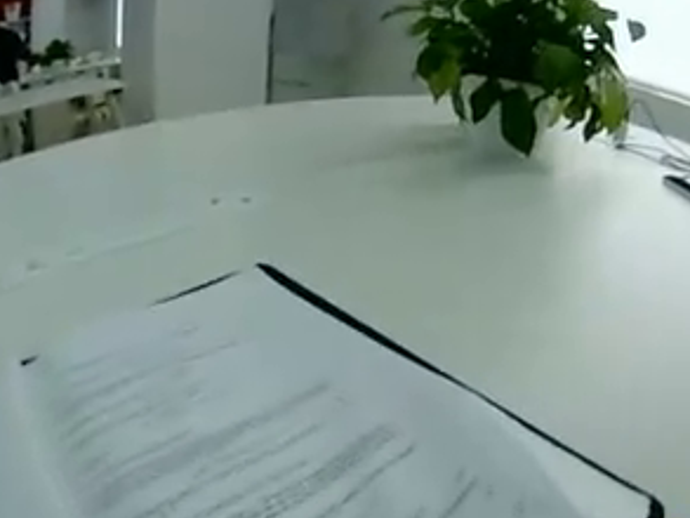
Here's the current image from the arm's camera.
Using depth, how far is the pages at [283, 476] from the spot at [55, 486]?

10.7 cm

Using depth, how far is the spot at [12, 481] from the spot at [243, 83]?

293.4 cm

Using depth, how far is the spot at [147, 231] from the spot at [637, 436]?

42.8 cm

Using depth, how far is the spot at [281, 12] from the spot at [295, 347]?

366.0 cm

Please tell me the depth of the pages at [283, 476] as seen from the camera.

19.2 cm

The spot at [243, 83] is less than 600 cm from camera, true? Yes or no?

Yes

